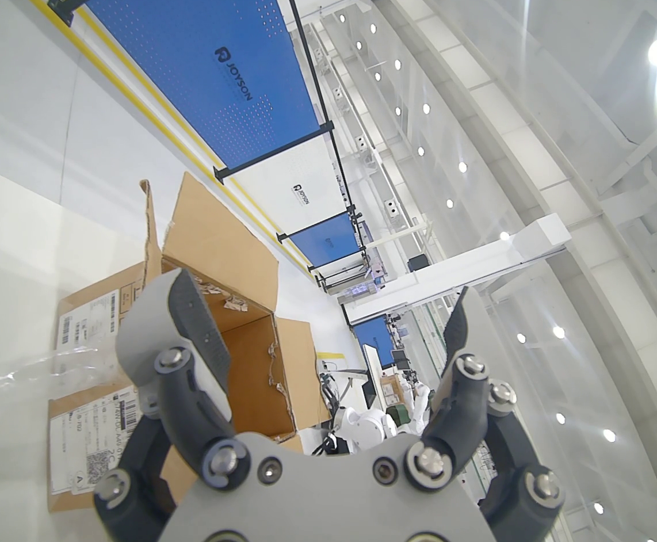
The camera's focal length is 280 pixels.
Prompt: Between the surface at column 96, row 299 and the surface at column 284, row 57, how far is it? Answer in a sentence.
Response: The real-world distance between the surface at column 284, row 57 and the surface at column 96, row 299 is approximately 210.7 cm.

Prompt: Looking at this photo, what's the depth of the box seen at column 254, row 354? Answer in a sentence.
Response: From the look of it, the box seen at column 254, row 354 is 54.8 cm from the camera.

Prompt: The surface at column 43, row 480 is how far from the box seen at column 254, row 354? Answer in a sentence.
Response: Going straight from the box seen at column 254, row 354 to the surface at column 43, row 480 covers 33.8 cm.

Prompt: need distance the surface at column 399, row 123 to the surface at column 95, row 319
Answer in a sentence.
Response: A string stretched from the surface at column 399, row 123 to the surface at column 95, row 319 would measure 862.5 cm.

